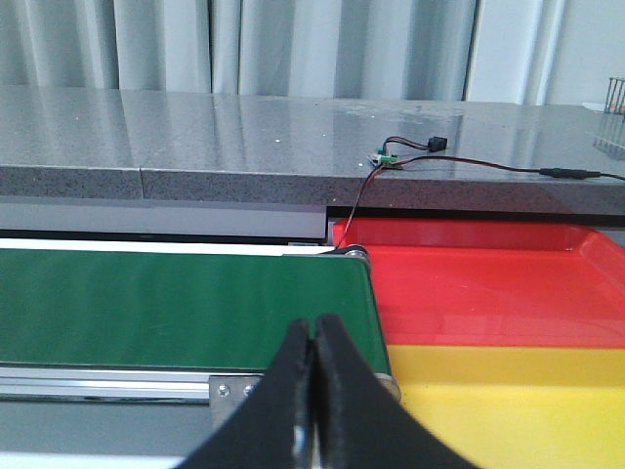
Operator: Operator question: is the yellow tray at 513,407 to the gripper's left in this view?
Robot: Nope.
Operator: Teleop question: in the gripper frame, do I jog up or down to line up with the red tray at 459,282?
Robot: Down.
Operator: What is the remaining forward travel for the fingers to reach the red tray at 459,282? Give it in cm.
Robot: Roughly 37.0 cm.
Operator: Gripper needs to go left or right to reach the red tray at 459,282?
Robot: Right.
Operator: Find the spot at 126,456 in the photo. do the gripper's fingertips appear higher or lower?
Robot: Higher.
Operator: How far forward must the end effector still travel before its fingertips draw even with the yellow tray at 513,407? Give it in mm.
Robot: Roughly 189 mm.
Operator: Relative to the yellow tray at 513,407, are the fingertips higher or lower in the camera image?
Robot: Higher.
